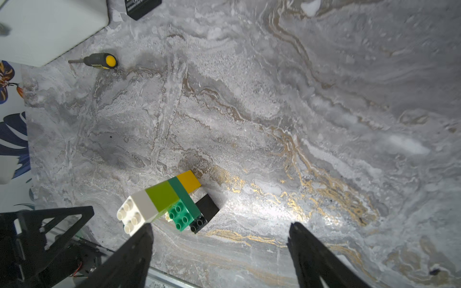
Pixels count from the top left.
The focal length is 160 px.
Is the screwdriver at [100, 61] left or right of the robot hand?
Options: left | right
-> left
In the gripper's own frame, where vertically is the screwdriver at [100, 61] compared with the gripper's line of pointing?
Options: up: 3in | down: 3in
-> up: 3in
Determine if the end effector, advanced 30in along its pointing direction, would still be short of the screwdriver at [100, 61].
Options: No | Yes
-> No
